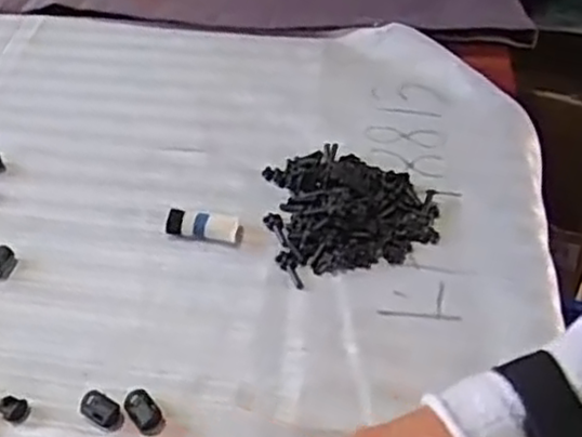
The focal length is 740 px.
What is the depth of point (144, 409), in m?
0.384
